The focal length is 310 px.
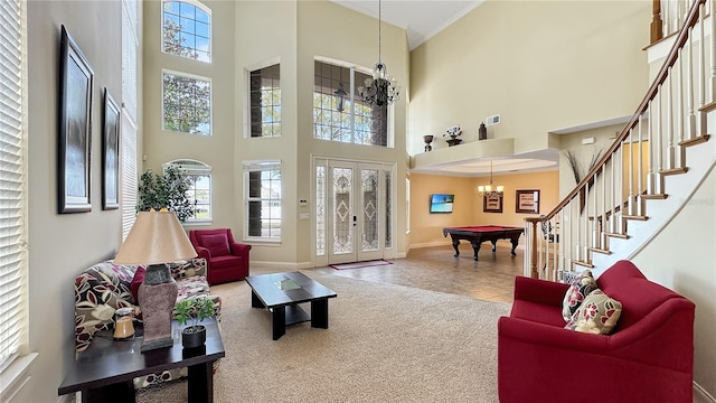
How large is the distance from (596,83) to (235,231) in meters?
7.05

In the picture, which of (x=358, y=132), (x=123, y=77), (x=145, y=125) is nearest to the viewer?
(x=123, y=77)

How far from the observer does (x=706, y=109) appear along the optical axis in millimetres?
2066

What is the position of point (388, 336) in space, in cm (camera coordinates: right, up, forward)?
(30, -133, 309)

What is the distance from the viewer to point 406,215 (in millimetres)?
7988

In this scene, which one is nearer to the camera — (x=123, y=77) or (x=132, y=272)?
(x=132, y=272)

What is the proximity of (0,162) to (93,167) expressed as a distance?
56.3 inches

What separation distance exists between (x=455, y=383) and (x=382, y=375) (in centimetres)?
54

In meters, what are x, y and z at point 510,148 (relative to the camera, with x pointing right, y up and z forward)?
(3.04, 1.06, 6.22)

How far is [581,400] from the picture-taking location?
1.75 meters

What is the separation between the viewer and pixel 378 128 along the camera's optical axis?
7355 mm

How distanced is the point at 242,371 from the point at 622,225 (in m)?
3.66

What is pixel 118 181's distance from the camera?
3.57 m

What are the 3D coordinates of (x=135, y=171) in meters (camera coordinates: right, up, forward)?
(-3.59, 0.48, 5.04)

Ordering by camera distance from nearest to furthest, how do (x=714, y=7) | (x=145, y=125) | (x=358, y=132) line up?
(x=714, y=7)
(x=145, y=125)
(x=358, y=132)

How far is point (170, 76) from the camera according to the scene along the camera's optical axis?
243 inches

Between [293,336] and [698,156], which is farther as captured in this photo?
[293,336]

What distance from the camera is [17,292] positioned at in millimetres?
1440

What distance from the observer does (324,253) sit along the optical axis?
6.48 meters

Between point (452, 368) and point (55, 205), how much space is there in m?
2.93

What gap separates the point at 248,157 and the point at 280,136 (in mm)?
813

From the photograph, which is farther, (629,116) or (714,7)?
(629,116)

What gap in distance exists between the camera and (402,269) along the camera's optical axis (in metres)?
6.20
